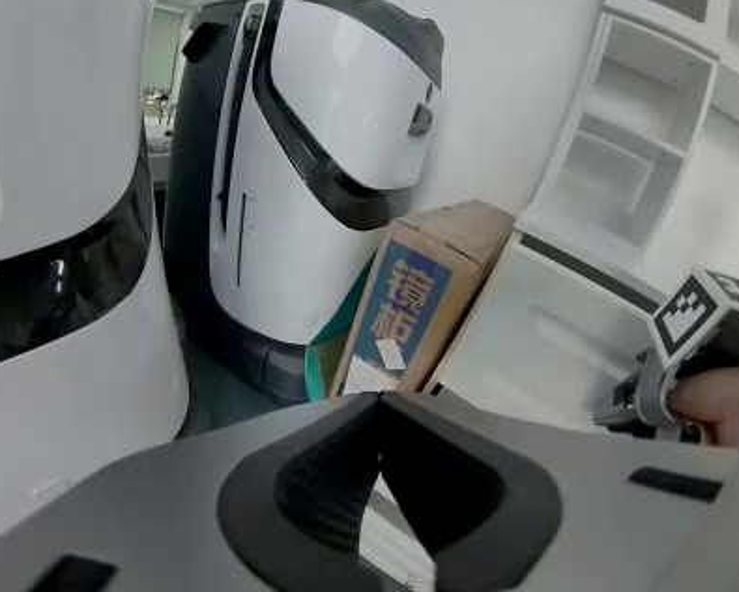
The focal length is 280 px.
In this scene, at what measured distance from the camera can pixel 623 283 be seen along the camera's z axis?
27.6 centimetres

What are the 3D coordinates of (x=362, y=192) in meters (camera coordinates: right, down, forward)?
(-0.016, -0.219, 0.568)

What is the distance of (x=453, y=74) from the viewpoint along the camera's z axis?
2.517ft

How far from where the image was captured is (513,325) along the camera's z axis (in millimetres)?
373

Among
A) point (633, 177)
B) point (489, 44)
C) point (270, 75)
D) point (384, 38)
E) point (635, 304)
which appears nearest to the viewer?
point (635, 304)

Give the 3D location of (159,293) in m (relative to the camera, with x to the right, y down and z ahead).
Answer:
(-0.302, 0.003, 0.358)

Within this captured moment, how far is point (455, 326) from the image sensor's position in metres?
0.425

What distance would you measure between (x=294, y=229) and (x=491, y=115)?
732 mm

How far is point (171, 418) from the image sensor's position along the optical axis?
436 mm

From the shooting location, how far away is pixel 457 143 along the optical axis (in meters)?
0.856

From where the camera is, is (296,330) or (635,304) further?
(296,330)

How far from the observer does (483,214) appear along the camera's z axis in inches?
25.02

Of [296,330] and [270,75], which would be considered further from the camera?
[296,330]

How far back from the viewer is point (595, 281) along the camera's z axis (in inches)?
11.53

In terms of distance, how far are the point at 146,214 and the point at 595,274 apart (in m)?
0.561

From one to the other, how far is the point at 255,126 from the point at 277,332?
487 millimetres

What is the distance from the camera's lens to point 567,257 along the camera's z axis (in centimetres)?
30.6

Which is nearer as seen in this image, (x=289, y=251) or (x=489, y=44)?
(x=289, y=251)

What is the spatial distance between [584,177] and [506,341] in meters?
0.674

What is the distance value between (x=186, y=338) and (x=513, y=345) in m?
1.017

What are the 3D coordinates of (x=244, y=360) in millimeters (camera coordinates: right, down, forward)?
(-365, 194, 793)

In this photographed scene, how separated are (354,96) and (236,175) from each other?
11.97 inches

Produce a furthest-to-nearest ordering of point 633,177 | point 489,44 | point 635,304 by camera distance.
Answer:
point 489,44, point 633,177, point 635,304
